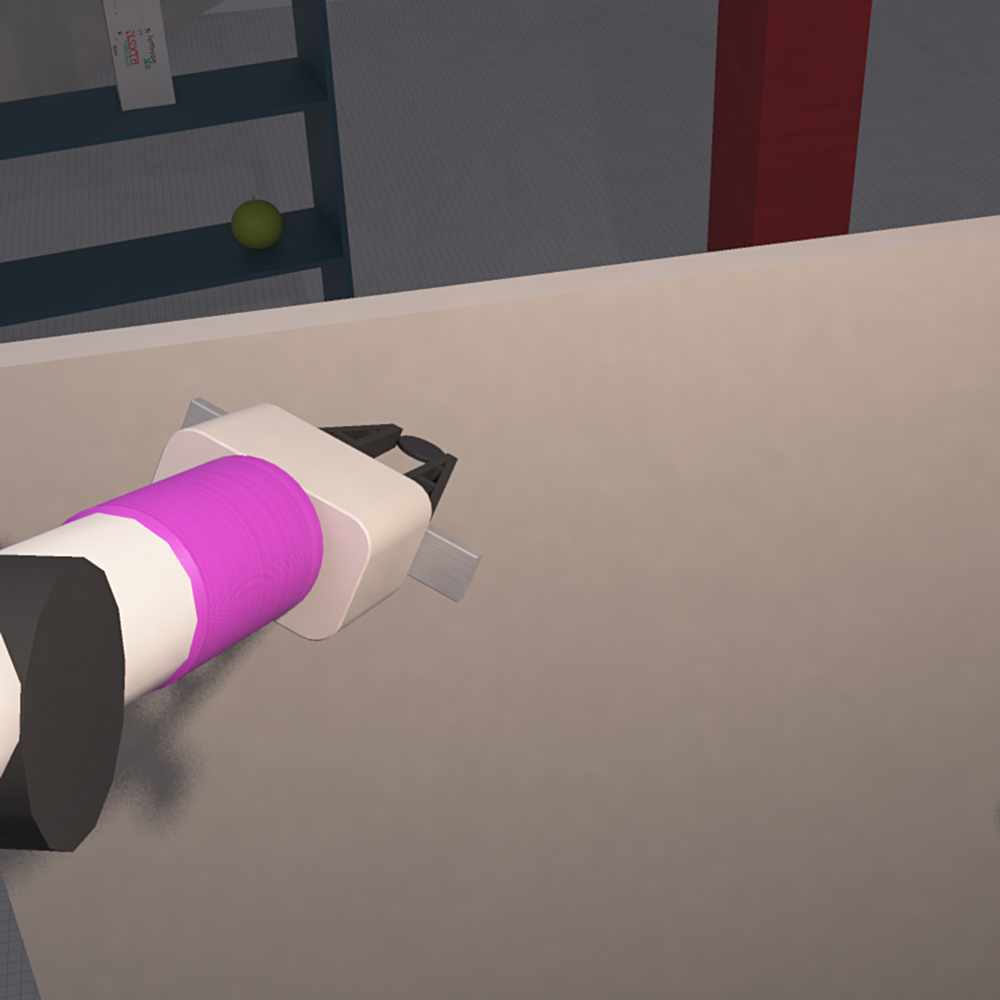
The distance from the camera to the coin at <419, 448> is 57 cm.
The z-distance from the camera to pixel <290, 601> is 44 cm.
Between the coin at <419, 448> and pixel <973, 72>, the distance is 379 cm.
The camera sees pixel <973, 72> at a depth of 401 cm.
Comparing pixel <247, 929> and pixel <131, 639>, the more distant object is pixel <247, 929>.
